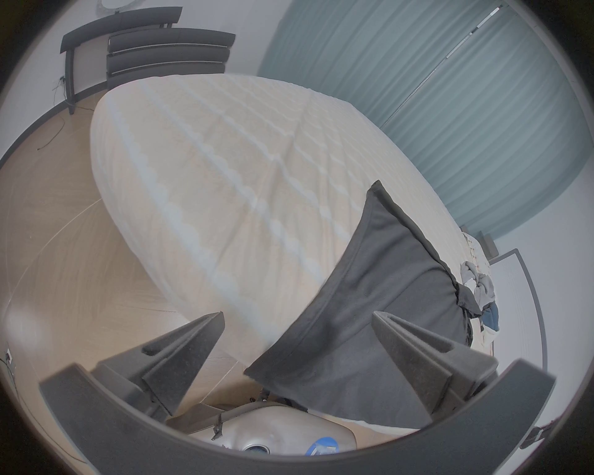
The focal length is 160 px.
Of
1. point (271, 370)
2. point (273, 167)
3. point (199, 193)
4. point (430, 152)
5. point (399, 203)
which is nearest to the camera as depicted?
point (271, 370)

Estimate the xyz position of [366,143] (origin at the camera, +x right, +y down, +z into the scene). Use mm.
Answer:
(256, -343, 505)

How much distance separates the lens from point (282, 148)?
0.23 meters

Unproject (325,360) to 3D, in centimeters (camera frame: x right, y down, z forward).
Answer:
(2.7, 11.4, 12.6)

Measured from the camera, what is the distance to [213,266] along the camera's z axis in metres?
0.12

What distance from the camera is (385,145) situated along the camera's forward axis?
0.71 meters

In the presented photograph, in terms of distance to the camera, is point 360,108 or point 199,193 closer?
point 199,193

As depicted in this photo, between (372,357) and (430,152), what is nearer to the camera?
(372,357)

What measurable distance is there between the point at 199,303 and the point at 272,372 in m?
0.09

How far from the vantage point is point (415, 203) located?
468mm

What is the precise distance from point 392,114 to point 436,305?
1.64 metres

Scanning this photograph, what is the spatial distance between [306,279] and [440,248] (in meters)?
0.52

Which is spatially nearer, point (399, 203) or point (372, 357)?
point (372, 357)

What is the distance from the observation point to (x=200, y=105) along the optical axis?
7.92 inches

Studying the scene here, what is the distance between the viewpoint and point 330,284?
0.521 feet

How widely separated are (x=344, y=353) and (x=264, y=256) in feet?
0.41

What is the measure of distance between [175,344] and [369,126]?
3.793 ft

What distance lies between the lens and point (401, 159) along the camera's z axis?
2.429 ft

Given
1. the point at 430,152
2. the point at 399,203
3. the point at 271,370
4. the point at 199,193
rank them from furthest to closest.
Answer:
the point at 430,152 > the point at 399,203 > the point at 199,193 > the point at 271,370

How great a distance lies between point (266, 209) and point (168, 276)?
4.75 inches

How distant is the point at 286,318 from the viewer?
0.431ft

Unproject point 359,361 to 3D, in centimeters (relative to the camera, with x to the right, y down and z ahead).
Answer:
(6.6, 12.8, 13.5)

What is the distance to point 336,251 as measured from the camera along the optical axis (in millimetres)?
191
